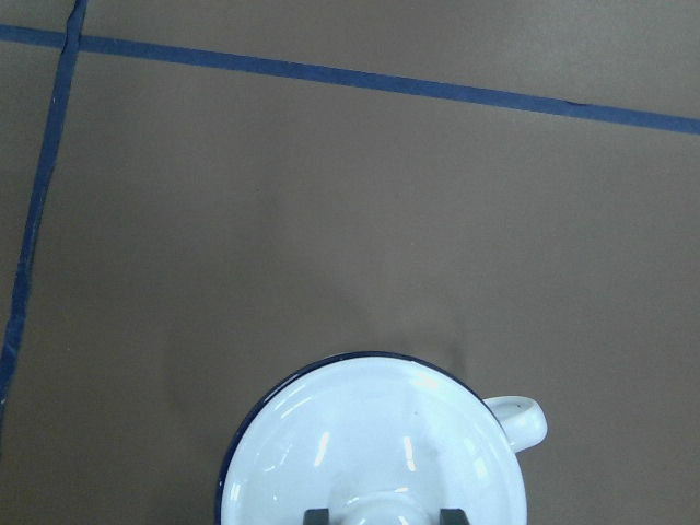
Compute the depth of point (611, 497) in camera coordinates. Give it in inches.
11.2 in
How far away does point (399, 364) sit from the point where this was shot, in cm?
18.9 cm
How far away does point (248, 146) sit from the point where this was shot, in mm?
293 mm
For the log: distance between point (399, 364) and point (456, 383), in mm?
23 mm
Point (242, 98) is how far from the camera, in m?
0.296 m
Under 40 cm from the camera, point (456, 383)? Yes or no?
Yes
